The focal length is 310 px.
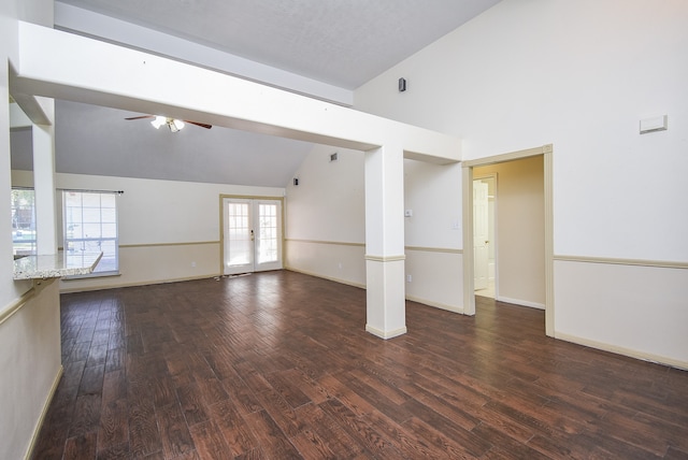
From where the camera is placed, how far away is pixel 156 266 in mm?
6688

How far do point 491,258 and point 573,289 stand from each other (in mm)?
3609

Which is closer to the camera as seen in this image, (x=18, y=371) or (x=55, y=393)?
(x=18, y=371)

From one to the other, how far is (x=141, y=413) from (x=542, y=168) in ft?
17.3

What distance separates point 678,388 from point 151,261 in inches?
312

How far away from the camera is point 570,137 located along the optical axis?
126 inches

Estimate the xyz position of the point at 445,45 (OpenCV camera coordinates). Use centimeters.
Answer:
(143, -259, 434)

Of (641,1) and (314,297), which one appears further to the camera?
(314,297)

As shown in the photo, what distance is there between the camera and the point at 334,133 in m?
3.01

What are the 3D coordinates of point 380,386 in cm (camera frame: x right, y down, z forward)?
(28, 122, 240)

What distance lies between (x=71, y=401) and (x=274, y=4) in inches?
168

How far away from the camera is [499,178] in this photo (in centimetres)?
491

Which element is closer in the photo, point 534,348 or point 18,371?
point 18,371

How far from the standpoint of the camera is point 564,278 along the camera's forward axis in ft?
10.7

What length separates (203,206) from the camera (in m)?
7.32

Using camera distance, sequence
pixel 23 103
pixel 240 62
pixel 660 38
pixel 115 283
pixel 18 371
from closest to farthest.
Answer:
pixel 18 371 → pixel 23 103 → pixel 660 38 → pixel 240 62 → pixel 115 283

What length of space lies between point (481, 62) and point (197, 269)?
6857 mm

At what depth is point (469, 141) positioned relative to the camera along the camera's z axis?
13.5ft

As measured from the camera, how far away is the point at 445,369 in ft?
8.75

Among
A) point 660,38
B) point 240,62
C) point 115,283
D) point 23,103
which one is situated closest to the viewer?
point 23,103

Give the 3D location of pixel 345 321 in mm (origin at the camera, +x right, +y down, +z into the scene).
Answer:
(21, 1187, 3992)

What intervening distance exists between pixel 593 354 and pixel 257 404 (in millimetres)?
3077

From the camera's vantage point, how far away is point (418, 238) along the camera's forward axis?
4.78m
